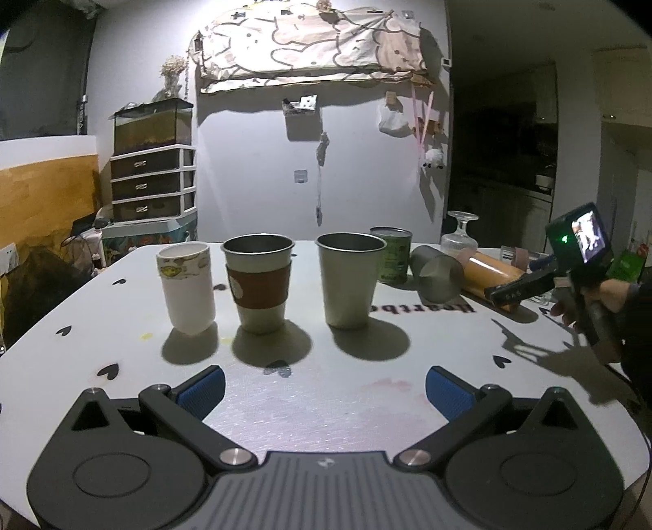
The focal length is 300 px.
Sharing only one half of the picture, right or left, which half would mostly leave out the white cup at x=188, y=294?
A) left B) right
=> B
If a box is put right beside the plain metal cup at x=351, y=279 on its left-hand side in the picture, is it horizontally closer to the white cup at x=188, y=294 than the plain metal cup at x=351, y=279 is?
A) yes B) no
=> A
